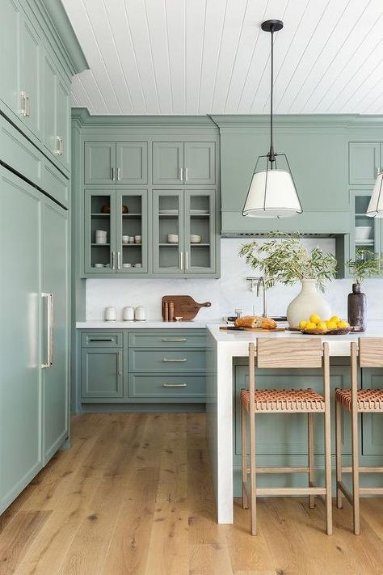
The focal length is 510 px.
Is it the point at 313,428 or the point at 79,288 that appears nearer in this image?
the point at 313,428

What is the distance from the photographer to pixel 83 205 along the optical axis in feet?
17.2

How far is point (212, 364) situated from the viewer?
3016 millimetres

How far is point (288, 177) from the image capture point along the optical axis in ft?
10.7

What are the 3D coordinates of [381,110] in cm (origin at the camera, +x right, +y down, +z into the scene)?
(186, -173, 502)

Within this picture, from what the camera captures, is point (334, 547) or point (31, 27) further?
point (31, 27)

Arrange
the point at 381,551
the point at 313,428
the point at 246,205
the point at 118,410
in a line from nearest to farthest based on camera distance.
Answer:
the point at 381,551
the point at 313,428
the point at 246,205
the point at 118,410

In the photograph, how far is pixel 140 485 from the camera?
3.13m

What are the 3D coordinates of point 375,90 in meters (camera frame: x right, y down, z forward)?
(1.61, -1.73, 4.50)

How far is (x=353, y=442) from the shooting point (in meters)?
2.51

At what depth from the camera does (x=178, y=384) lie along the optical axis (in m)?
5.07

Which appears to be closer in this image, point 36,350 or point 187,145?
point 36,350

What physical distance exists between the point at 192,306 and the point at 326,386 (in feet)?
10.2

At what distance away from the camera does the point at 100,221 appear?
212 inches

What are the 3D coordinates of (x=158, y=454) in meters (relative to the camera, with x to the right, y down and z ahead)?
(-0.24, 1.22, 3.76)

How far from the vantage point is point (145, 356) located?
5.07 m

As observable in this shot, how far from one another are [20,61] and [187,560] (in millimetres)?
2588

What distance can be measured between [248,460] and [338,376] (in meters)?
0.70

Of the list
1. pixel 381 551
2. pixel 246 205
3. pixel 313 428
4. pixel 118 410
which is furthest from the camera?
pixel 118 410

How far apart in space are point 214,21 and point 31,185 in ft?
5.33

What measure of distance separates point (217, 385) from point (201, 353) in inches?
95.8

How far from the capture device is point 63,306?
378 centimetres

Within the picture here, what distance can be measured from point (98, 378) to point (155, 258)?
4.38ft
